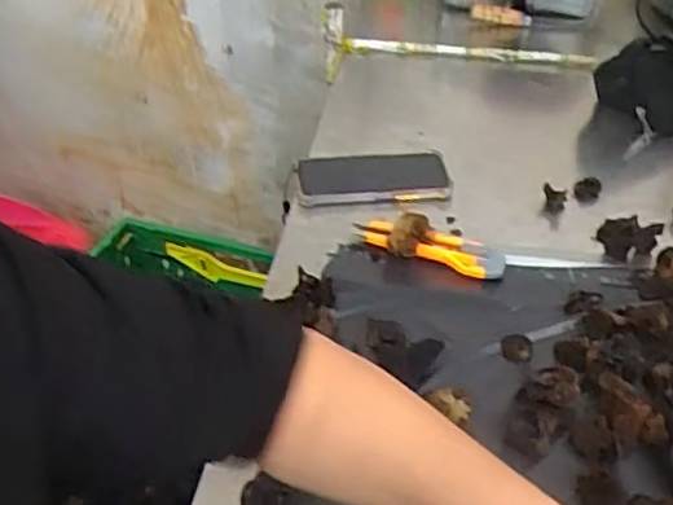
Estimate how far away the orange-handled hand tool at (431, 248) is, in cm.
73.2
